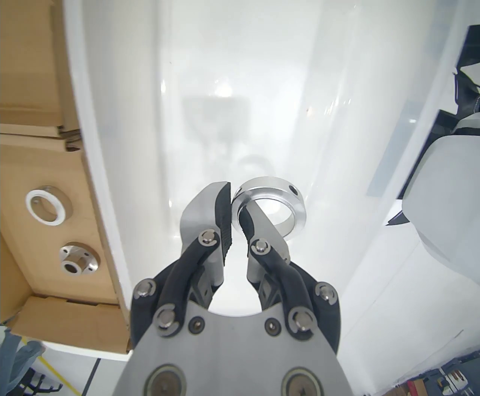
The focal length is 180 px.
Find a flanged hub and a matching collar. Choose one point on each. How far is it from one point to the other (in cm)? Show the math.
Flanged hub: pixel (76, 261), depth ≈ 23.2 cm
Matching collar: pixel (46, 203), depth ≈ 21.2 cm
Gap across the image ≈ 8.1 cm
Depth gap = 23.2 - 21.2 = 2.0 cm
Straight-line distance = √(gap across the image² + depth gap²) = √(8.1² + 2.0²) = 8.3 cm
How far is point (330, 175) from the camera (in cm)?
20.8
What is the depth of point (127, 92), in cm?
16.2
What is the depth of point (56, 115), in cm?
11.6
